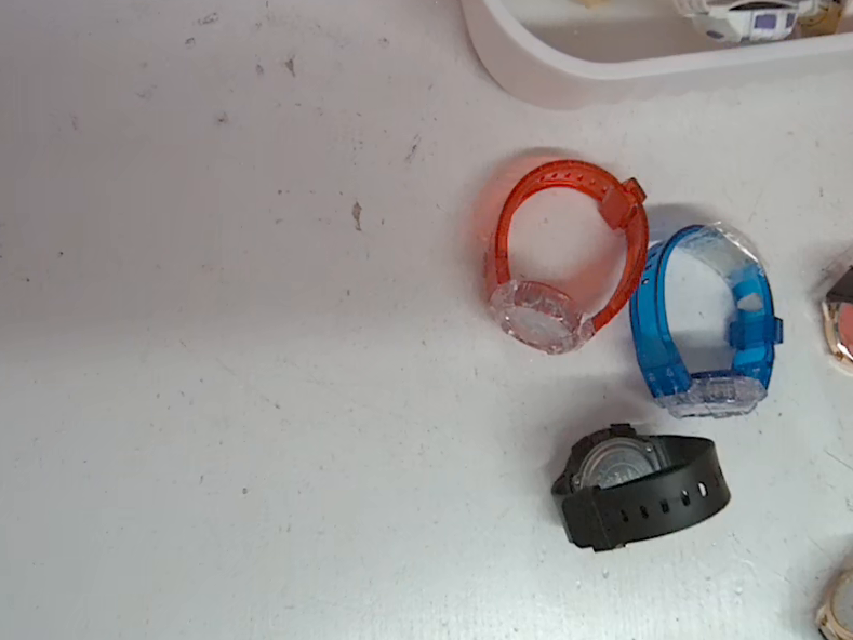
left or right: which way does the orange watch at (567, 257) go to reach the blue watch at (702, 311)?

right

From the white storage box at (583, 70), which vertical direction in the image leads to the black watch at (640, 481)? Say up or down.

down

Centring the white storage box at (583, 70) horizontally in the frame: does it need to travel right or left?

left

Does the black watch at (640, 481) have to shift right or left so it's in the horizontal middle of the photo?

left

